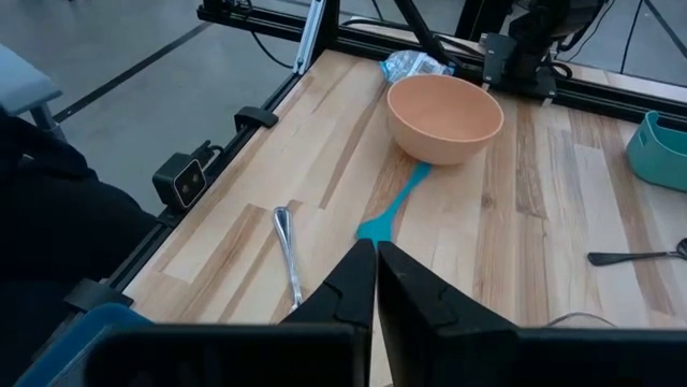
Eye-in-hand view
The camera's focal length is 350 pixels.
Distance of pixel <143, 31> from the lens in feet? Return JSON.
Answer:
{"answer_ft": 8.1}
Pixel <160, 312> or pixel <614, 181>: which one is farther away from the camera? Return JSON.
Answer:
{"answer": "pixel <614, 181>"}
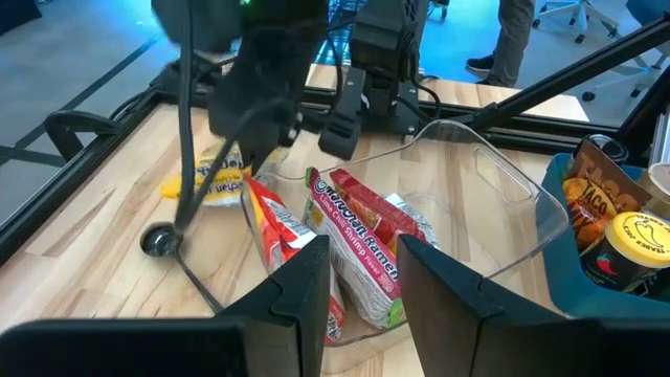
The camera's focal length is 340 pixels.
Distance of pixel <109, 201> from the lens in feet? Return JSON.
Answer:
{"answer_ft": 1.4}
Pixel <143, 59> or pixel <31, 109>: which one is farther away from the camera? Return JSON.
Answer:
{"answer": "pixel <143, 59>"}
